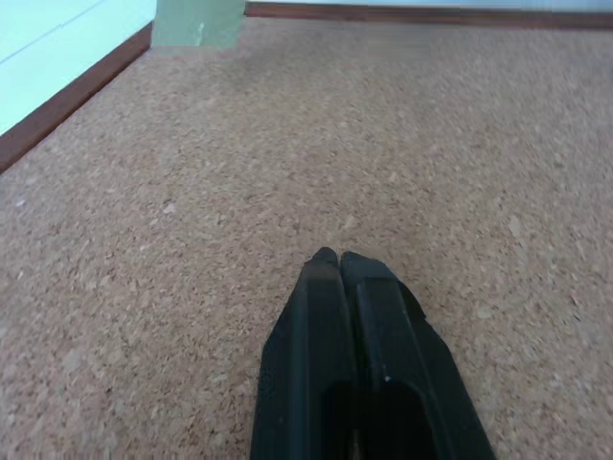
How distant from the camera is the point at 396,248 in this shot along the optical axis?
112 mm

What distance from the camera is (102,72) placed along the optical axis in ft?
0.64

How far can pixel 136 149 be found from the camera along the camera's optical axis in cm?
15.4

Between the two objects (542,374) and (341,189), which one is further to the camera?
(341,189)

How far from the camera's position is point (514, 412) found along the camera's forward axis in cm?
8.2

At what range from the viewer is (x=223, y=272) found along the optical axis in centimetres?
11.2

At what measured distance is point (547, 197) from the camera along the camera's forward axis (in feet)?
0.40

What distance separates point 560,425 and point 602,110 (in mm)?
129

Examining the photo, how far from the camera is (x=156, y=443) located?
0.275ft

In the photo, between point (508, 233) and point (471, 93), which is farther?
point (471, 93)

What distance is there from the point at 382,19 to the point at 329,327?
0.21 metres

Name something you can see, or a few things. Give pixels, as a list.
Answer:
- green note (198, 23)

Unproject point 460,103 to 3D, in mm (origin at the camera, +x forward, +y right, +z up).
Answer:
(157, 65, 55)

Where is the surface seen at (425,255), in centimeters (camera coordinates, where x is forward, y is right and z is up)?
(11.0, 3.5, -0.6)

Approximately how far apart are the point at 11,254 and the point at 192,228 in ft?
0.20

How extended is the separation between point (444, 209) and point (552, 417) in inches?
2.46

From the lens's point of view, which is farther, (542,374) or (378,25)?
(378,25)

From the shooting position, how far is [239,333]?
9.9 cm
